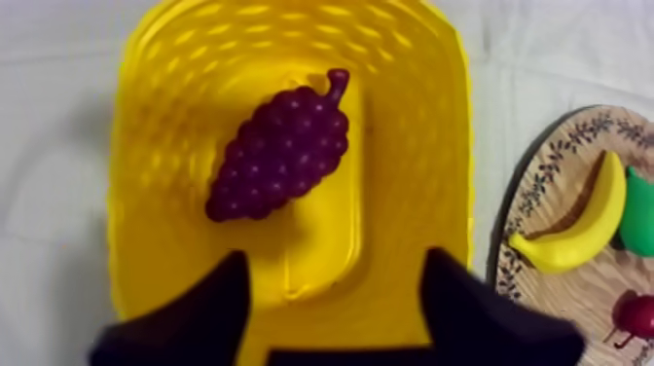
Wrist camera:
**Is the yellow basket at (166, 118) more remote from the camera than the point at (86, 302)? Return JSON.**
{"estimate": false}

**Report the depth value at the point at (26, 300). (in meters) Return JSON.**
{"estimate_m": 0.270}

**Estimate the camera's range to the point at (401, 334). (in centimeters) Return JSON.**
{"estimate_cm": 20.6}

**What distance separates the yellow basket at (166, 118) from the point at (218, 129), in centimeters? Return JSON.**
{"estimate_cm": 5.8}

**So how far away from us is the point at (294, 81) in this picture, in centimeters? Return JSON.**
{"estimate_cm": 29.1}

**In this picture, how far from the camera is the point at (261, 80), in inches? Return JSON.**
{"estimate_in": 11.4}

